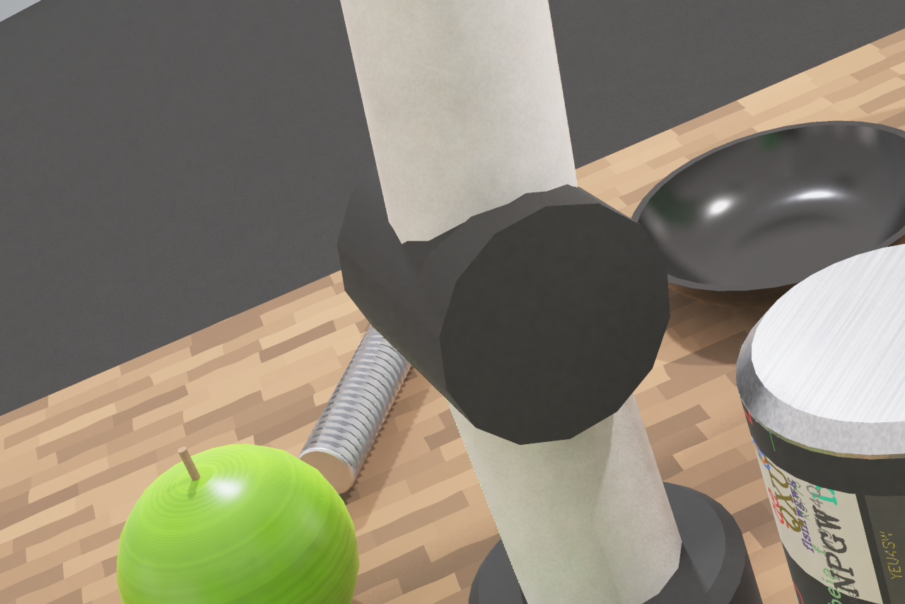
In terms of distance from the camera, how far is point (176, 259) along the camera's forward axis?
246.4 cm

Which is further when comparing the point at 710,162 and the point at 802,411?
the point at 710,162

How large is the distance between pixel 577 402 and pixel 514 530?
1.90 inches

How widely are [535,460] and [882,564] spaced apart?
94 millimetres

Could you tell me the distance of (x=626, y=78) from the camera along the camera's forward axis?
2495mm

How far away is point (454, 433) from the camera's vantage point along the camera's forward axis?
55.2 cm

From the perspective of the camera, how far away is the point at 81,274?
2526 mm

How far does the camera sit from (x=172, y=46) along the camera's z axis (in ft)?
10.802

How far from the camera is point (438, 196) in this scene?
348 millimetres

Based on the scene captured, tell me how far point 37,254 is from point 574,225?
239.6 centimetres

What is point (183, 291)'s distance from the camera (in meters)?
2.368

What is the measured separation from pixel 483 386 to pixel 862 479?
0.283ft

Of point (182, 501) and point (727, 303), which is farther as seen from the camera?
point (727, 303)

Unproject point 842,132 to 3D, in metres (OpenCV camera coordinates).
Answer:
(0.139, -0.060, 0.594)

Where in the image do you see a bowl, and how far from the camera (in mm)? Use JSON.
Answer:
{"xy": [777, 209], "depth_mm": 598}

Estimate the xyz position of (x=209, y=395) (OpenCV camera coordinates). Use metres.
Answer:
(-0.091, 0.035, 0.625)

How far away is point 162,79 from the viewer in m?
3.147

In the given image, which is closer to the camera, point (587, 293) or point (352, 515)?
point (587, 293)
